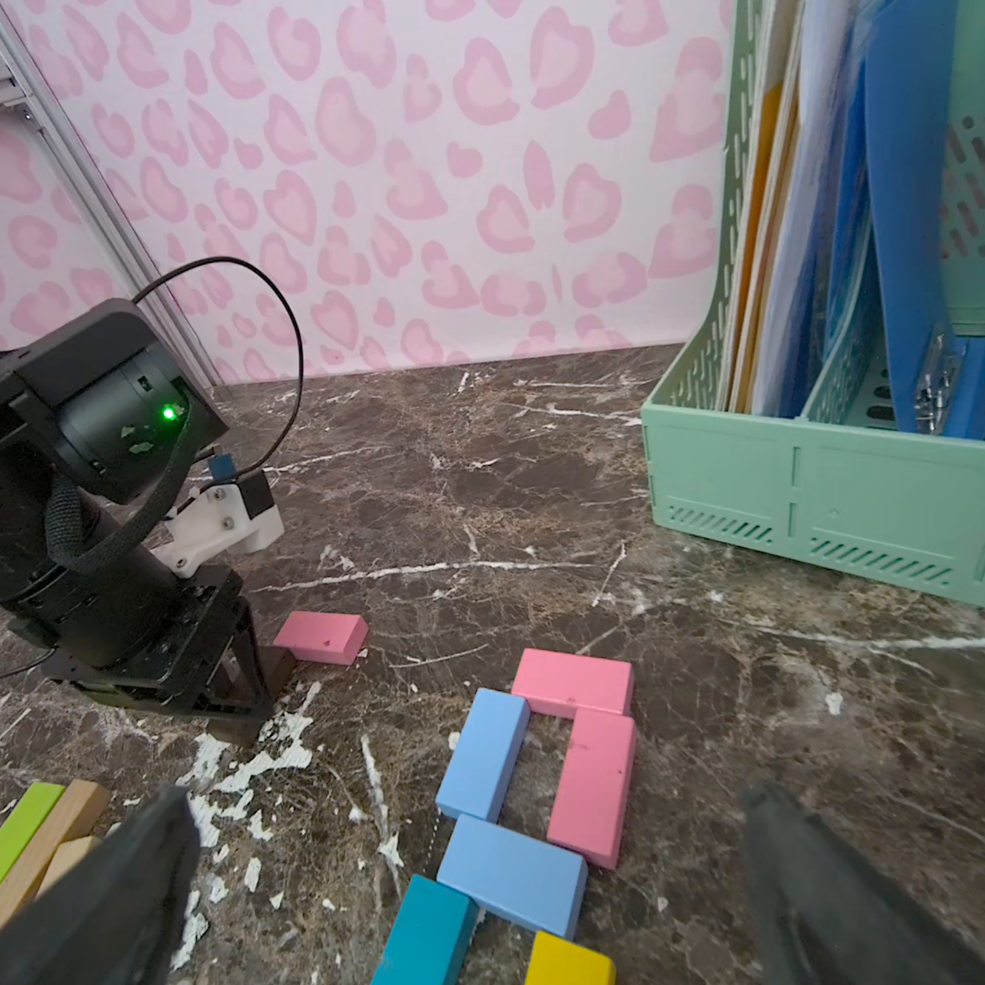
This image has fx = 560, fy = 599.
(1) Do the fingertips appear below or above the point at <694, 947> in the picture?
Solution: above
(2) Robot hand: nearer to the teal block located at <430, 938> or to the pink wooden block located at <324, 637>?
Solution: teal block
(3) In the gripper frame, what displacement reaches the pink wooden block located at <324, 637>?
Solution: left 97 mm, down 159 mm, forward 236 mm
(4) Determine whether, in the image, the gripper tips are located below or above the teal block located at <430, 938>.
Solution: above
